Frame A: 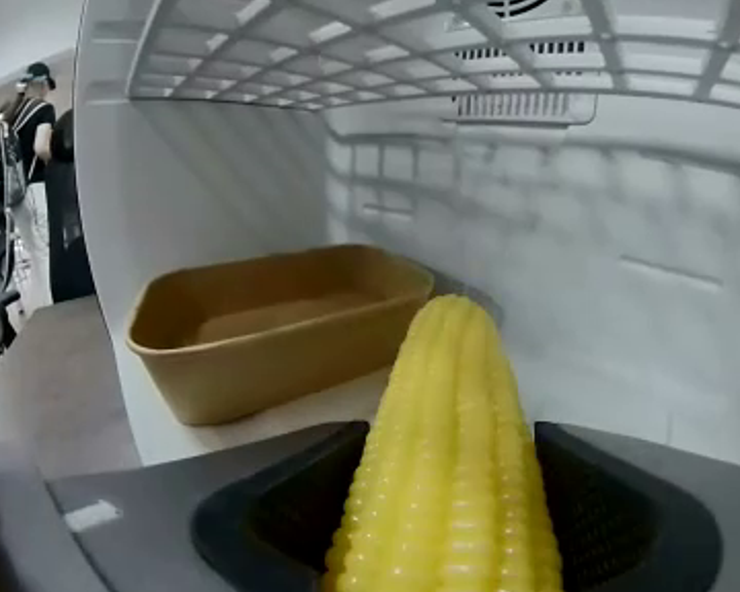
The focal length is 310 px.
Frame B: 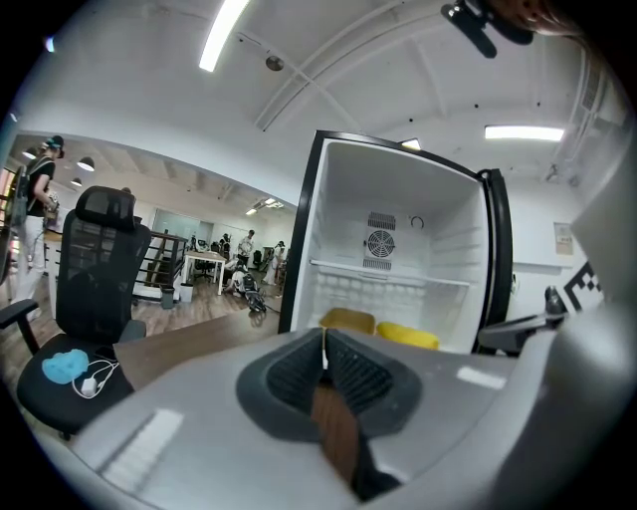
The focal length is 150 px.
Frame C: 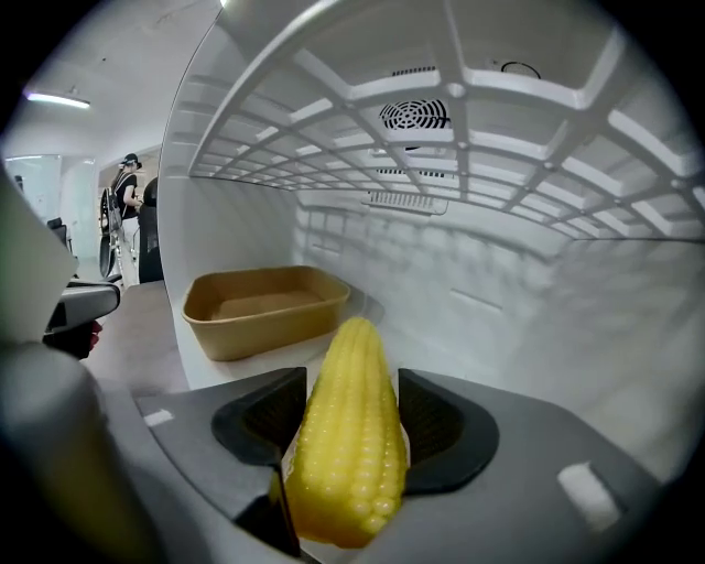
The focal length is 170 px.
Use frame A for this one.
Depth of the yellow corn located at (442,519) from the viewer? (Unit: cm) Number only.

6.6

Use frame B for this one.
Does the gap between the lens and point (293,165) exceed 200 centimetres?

yes

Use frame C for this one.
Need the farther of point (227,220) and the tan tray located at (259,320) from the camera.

point (227,220)

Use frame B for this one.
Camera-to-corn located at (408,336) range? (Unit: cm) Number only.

26.5

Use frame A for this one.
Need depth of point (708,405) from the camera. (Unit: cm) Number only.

10.5

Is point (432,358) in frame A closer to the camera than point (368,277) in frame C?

yes

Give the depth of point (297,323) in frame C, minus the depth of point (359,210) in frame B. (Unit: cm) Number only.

-31.2

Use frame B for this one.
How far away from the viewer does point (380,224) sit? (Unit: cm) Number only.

45.3

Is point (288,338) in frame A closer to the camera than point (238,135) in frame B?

yes

